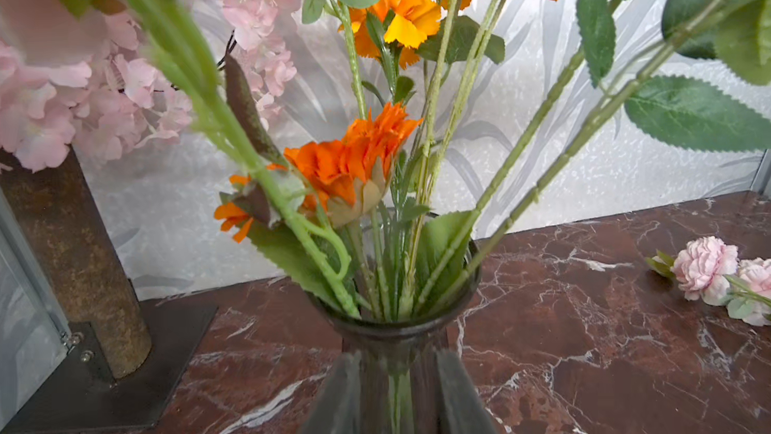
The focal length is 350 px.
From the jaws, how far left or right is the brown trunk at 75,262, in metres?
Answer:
left: 0.287 m
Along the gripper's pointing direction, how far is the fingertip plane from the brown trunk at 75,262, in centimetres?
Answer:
18.0 cm
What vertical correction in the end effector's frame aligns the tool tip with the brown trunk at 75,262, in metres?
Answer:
down: 0.118 m
